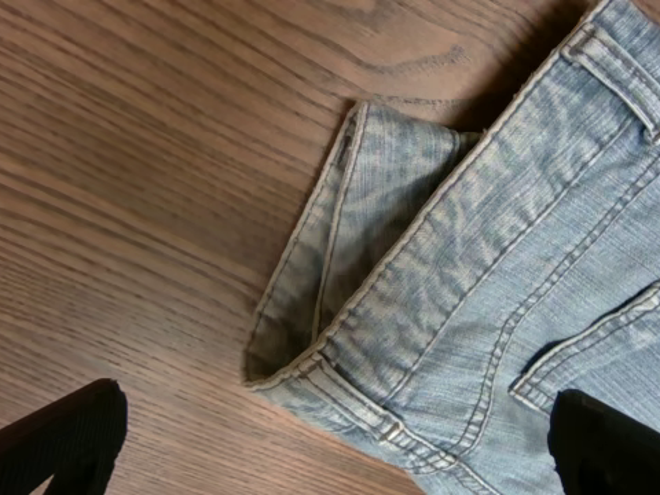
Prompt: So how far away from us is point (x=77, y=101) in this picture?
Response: 17.3 cm

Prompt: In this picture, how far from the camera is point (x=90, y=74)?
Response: 17.0 cm

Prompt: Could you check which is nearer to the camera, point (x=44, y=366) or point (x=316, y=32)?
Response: point (x=316, y=32)

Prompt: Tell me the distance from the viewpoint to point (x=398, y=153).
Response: 18.7 cm

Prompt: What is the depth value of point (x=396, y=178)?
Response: 18.9 cm

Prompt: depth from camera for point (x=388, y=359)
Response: 20.0 cm

